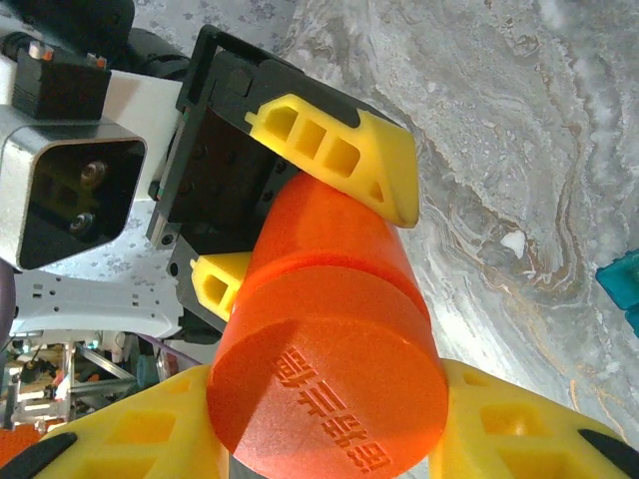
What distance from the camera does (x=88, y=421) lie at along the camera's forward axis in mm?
71

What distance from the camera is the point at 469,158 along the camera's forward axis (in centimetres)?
34.7

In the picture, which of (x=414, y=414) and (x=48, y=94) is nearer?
(x=414, y=414)

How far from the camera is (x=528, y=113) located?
0.306 metres

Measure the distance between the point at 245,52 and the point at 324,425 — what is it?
127 millimetres

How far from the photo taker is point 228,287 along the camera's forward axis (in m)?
0.153

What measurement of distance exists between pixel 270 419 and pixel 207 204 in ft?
0.366

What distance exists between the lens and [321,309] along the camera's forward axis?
7.1 centimetres

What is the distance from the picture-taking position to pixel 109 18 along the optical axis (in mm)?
171

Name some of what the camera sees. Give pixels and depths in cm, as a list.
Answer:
- embossed cap [329, 399]: 7.6 cm

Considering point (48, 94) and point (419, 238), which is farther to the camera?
point (419, 238)

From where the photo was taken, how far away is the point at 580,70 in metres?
0.279

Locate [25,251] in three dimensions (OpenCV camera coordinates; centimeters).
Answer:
(-8.3, 0.3, 10.8)

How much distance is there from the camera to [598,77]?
10.59 inches

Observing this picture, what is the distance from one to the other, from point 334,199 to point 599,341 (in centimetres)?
23.8

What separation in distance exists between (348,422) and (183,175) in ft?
0.376

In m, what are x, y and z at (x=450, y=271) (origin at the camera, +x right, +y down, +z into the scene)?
(0.118, 0.029, 0.353)

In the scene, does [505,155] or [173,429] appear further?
[505,155]
